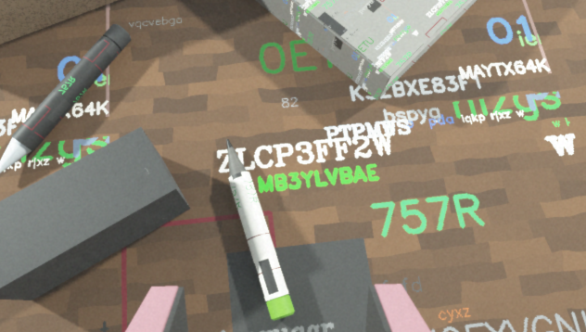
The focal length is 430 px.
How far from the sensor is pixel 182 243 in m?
0.233

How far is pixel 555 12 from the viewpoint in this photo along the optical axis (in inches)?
11.68

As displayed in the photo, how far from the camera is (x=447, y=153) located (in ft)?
0.852

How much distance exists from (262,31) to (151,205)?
140 mm

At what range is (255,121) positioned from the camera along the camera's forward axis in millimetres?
259

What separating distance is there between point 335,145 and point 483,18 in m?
0.136

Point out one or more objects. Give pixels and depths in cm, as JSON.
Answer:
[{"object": "marker", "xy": [259, 238], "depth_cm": 22.4}, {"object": "block", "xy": [70, 220], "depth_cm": 19.2}]

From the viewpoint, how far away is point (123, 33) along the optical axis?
259mm

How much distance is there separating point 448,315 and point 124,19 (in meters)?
0.262

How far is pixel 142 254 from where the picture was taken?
23.0 centimetres

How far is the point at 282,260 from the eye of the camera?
0.234 metres

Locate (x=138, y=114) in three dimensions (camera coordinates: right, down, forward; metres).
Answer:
(-0.093, -0.031, 0.255)

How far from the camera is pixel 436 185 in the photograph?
0.830ft

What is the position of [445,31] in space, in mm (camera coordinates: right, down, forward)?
(99, -87, 287)

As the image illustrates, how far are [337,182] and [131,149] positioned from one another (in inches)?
4.51
